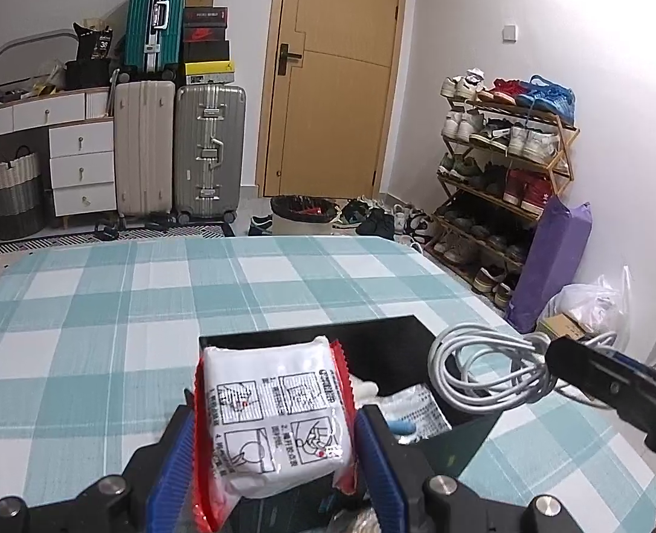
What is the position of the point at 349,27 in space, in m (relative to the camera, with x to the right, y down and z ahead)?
(0.200, -1.650, 2.173)

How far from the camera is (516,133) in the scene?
4.481ft

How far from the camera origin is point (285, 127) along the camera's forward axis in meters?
2.343

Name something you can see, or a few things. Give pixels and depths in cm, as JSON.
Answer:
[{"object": "black open box", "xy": [379, 339], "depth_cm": 29.8}, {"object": "shoe rack", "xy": [505, 170], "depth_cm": 158.1}]

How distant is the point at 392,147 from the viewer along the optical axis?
269.1 cm

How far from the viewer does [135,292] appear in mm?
402

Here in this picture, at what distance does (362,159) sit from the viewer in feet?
8.779

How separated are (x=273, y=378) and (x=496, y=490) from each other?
0.237m

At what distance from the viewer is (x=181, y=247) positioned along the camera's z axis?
53.6cm

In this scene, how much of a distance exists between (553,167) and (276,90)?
5.551 ft

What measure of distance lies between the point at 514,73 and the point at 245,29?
156.3cm

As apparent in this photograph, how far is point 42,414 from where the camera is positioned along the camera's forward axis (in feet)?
0.699

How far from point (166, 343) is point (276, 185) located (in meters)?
2.280

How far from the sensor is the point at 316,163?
255.7 cm

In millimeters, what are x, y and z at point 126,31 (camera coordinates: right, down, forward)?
(-912, -1199, 1353)

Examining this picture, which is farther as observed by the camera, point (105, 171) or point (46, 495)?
point (105, 171)

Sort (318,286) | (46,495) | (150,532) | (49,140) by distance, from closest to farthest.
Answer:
(150,532) < (46,495) < (318,286) < (49,140)

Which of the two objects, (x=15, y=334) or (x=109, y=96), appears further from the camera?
(x=109, y=96)
